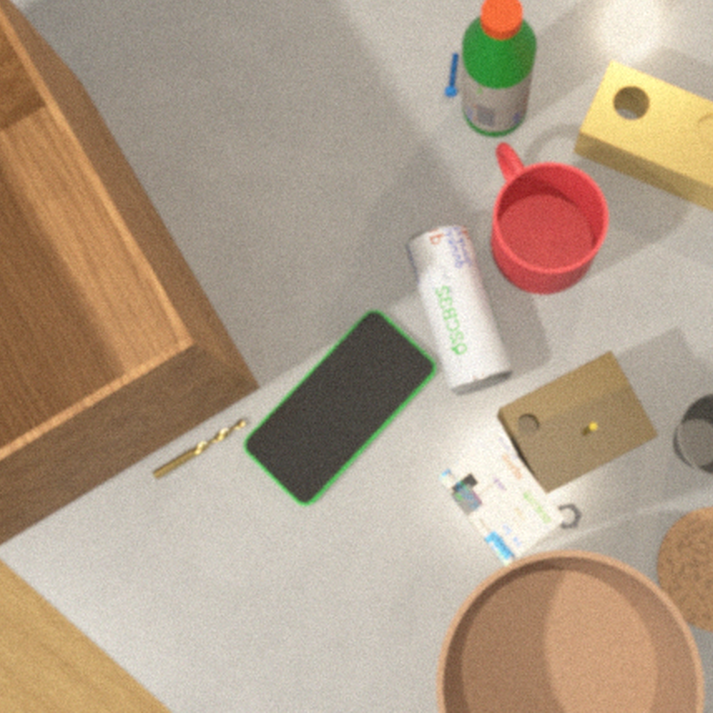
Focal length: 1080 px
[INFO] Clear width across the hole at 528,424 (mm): 17 millimetres
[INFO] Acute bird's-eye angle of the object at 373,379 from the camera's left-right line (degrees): 46°
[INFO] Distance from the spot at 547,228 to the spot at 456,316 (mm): 125 millimetres
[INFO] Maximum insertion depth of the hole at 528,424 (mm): 24 millimetres
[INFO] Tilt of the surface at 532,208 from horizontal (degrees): 0°
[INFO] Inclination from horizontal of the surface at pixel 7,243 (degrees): 0°
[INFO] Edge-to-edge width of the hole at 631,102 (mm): 30 millimetres
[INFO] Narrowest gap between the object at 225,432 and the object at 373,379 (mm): 7 millimetres
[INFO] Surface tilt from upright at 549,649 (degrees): 90°
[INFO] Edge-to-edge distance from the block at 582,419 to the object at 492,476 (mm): 7 millimetres
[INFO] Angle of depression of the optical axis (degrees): 80°
